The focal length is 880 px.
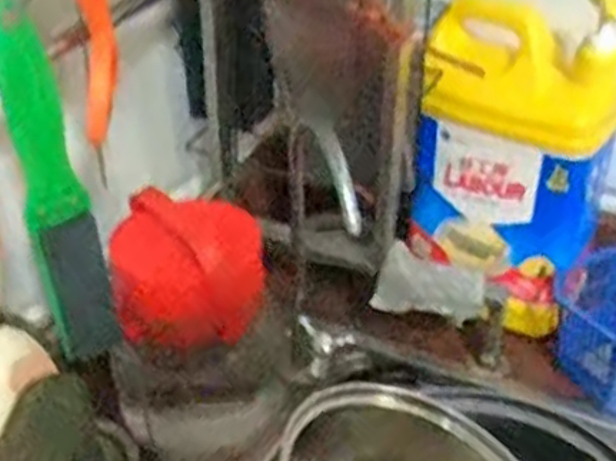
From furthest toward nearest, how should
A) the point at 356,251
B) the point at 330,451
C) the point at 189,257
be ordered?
the point at 356,251 → the point at 330,451 → the point at 189,257

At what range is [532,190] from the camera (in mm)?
667

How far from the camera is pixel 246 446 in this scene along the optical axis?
2.008 feet

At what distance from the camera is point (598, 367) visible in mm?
657

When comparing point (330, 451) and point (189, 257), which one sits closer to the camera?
point (189, 257)

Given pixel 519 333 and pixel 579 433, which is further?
pixel 519 333

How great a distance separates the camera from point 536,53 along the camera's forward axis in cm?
66.4

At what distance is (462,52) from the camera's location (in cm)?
71.2

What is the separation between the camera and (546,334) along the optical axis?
72.6cm

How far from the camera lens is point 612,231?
0.78 meters

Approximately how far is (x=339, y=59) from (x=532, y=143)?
0.501ft

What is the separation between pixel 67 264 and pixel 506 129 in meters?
0.33

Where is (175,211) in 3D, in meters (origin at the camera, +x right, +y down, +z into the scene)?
(-0.081, -0.011, 0.553)

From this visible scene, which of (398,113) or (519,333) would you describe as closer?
(398,113)

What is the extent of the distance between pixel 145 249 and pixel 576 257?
34.3 cm

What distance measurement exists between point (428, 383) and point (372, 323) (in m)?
0.07

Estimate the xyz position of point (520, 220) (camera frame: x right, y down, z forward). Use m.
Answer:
(0.167, -0.008, 0.687)

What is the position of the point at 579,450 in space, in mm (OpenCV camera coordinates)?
(198, 161, 626)

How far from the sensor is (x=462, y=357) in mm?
706

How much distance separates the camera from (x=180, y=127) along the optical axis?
735 millimetres

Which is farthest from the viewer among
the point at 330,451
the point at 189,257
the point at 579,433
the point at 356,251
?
the point at 356,251

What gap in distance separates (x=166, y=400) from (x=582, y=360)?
1.025 feet

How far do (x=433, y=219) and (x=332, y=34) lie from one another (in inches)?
7.26
